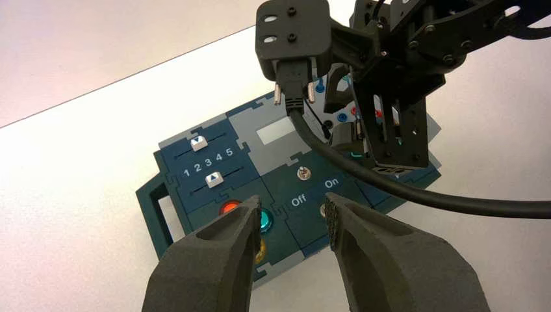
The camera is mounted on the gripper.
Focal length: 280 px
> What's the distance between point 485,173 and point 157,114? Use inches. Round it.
approx 20 inches
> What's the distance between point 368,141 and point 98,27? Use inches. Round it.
approx 21 inches
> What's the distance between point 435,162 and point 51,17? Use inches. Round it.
approx 27 inches
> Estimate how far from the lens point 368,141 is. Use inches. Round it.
The depth is 8 inches.
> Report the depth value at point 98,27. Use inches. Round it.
I'd estimate 19 inches.
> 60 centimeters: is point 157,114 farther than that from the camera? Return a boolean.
false
